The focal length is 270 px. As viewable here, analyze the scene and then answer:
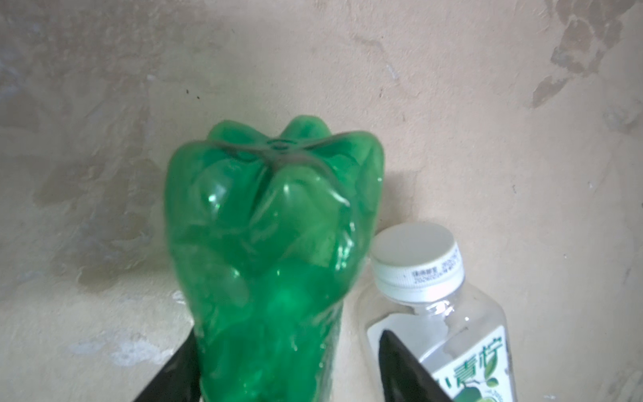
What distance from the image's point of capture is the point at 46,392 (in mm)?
104

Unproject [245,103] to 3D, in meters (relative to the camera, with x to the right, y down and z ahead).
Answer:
(-0.035, -0.041, 0.116)

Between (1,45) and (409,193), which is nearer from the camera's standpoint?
(1,45)

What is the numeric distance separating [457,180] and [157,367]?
0.615 ft

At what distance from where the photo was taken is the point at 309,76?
0.409 ft

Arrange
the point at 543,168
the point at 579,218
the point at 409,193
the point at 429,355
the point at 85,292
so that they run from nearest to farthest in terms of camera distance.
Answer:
the point at 85,292
the point at 429,355
the point at 409,193
the point at 543,168
the point at 579,218

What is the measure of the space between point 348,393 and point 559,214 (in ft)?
0.62

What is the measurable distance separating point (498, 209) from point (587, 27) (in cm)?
12.5

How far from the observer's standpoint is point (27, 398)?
102 millimetres

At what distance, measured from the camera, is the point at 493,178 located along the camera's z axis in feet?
0.60

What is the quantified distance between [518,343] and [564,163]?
0.13 metres

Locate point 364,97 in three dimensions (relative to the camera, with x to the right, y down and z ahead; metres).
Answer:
(0.021, -0.050, 0.138)

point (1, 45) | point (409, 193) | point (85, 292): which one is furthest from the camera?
point (409, 193)

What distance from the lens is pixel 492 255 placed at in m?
0.20

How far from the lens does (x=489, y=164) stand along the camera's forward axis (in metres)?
0.18

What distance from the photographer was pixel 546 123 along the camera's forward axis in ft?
0.63

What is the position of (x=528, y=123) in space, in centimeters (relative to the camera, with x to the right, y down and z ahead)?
(13.1, -4.7, 18.7)

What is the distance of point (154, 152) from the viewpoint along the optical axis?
0.343 ft

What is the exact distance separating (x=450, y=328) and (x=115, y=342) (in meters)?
0.15

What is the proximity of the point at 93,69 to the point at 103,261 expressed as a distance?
0.238 feet

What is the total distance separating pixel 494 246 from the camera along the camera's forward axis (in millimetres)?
195

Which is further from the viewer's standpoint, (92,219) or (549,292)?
(549,292)

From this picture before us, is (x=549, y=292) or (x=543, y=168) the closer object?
(x=543, y=168)
